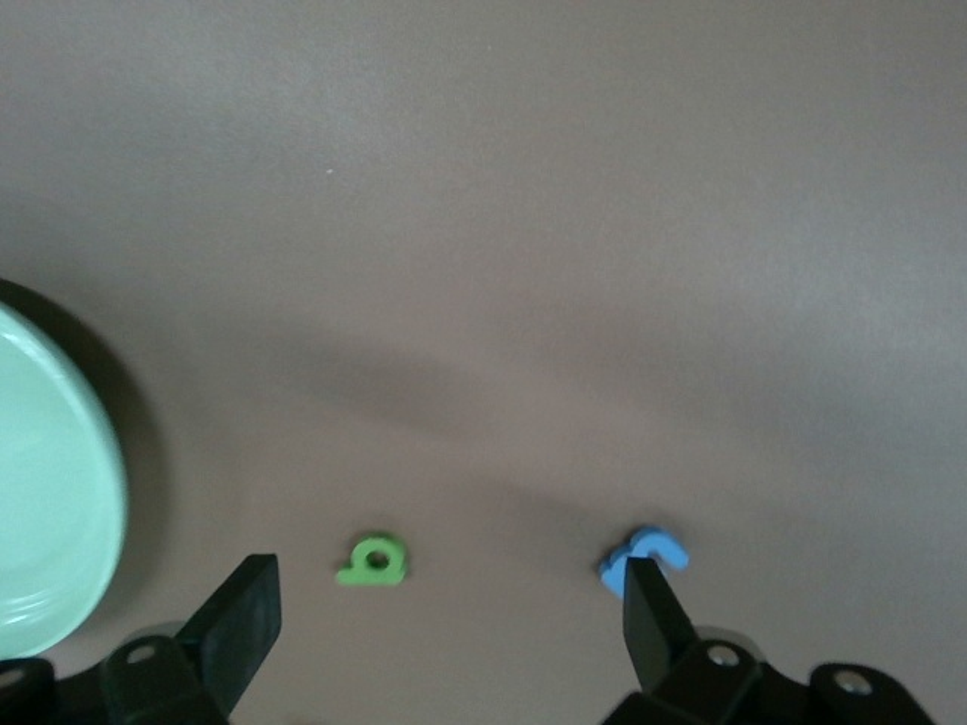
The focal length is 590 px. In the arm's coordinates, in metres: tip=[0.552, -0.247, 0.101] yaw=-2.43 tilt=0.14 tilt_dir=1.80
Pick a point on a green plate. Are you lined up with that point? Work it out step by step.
Green plate: pixel (62, 468)
Spot straight below the gripper: (480, 456)
Offset right in the picture ≈ -0.202 m
Offset up in the picture ≈ -0.007 m
Picture right, in the arm's axes = (cos(yaw), sin(yaw)) = (cos(-2.43), sin(-2.43)) = (-0.757, -0.653)
Picture up, in the arm's axes = (-sin(yaw), cos(yaw)) = (0.653, -0.757)
Move = offset right × picture right + offset up × picture up = -0.202 × (-0.757, -0.653) + (-0.007) × (0.653, -0.757) = (0.148, 0.137) m
Target = tip + move = (0.552, -0.247) + (0.148, 0.137) = (0.700, -0.110) m
Distance to move = √(0.148² + 0.137²) = 0.202 m
Lined up (within 0.02 m)? 0.202 ≥ 0.02, so no
